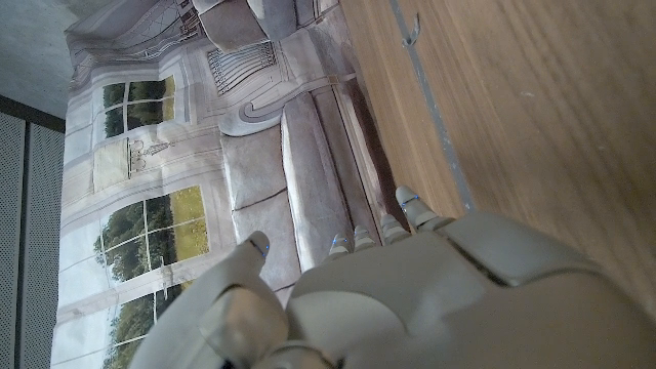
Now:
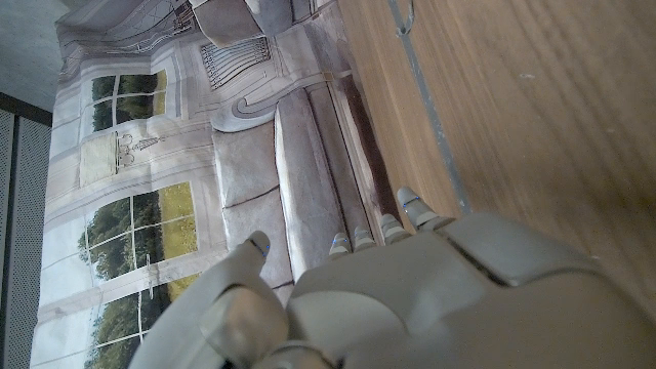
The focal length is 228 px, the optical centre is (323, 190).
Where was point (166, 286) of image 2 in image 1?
[179, 287]
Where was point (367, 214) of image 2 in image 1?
[373, 215]
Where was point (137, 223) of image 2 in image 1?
[151, 227]
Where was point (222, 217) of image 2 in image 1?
[232, 220]
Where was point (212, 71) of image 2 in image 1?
[219, 76]
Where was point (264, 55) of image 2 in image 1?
[270, 60]
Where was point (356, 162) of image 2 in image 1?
[361, 164]
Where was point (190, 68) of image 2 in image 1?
[197, 73]
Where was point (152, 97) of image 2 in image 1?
[161, 103]
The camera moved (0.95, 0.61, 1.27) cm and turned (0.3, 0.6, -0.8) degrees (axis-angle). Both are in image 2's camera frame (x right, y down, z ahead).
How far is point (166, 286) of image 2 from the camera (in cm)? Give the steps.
Same point in image 1: (179, 287)
Lens distortion: small, but non-square pixels can throw off triangulation
Depth ~ 47.0 cm
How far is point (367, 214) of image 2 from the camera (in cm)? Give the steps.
Same point in image 1: (373, 215)
Lens distortion: small
With the camera's turn undone = (373, 215) rotated by (-0.3, -0.6, 0.8) degrees = (370, 217)
Parallax in x = 370 - 367 = 3 px, too small to triangulate
Depth ~ 46.3 cm
